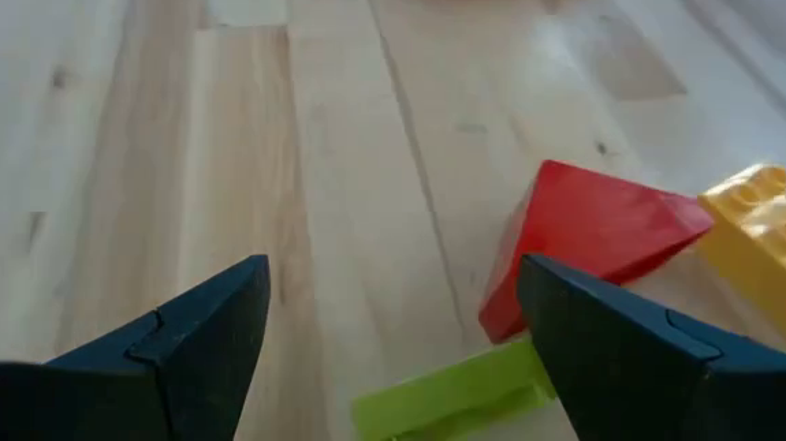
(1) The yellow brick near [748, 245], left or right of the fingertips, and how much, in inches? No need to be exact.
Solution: right 4 inches
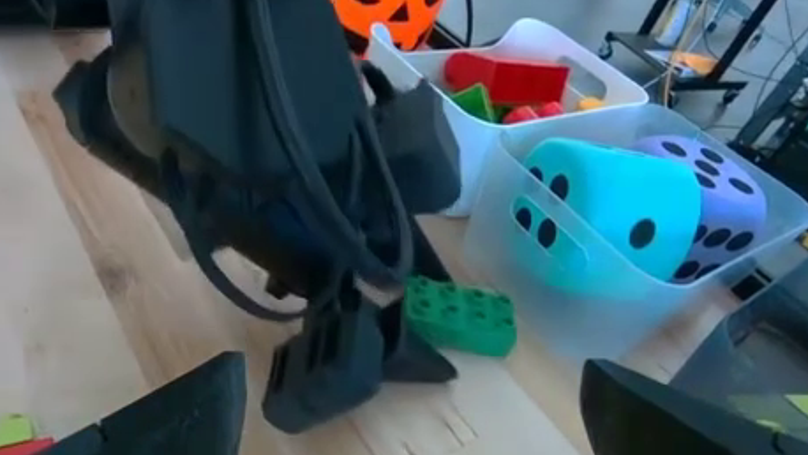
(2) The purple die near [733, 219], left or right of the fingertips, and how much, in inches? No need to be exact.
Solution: right 8 inches
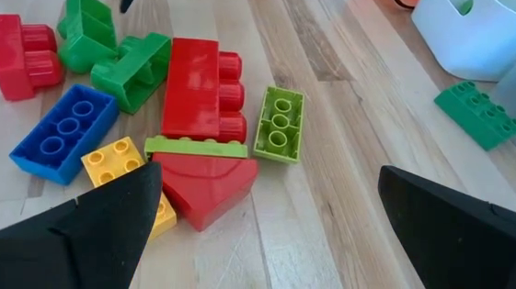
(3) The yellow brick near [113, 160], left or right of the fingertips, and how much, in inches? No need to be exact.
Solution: left 4 inches
